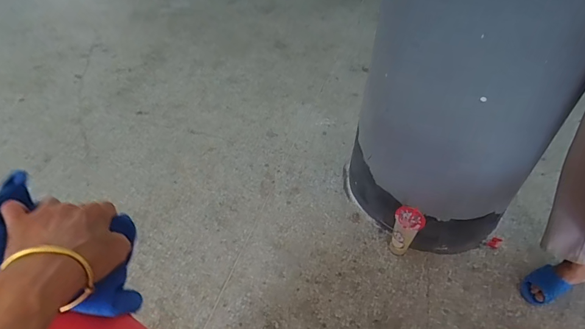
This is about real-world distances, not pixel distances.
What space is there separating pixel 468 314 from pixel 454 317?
5.3cm

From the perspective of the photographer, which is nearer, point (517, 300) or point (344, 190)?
point (517, 300)

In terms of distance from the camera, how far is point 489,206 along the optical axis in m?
1.408

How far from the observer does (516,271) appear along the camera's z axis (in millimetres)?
1262

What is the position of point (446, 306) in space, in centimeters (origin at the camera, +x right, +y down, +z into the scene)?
(49.5, 45.6, 115.5)

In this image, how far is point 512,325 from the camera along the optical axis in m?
1.136

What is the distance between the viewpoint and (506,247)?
1.343 metres

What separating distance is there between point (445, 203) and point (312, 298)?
25.40 inches

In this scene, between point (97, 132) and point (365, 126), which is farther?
point (97, 132)

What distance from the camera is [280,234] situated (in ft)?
4.353

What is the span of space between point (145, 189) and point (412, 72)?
1117 millimetres

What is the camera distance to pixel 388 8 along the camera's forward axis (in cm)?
69.0

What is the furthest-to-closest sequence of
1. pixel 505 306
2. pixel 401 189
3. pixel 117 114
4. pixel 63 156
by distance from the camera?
pixel 117 114 > pixel 63 156 > pixel 401 189 > pixel 505 306

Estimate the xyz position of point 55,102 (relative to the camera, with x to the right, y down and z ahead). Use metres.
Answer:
(-1.292, -0.340, 1.963)

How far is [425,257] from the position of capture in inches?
50.83

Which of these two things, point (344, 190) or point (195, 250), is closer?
point (195, 250)

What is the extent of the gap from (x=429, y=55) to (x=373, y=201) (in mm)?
622

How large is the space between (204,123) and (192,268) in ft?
2.744

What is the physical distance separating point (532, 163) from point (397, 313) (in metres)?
0.688

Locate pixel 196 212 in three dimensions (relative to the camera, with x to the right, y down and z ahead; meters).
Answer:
(-0.369, 0.186, 1.386)

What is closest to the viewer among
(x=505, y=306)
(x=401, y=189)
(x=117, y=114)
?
(x=505, y=306)

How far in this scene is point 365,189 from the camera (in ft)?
4.494

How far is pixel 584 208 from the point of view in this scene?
1.094m
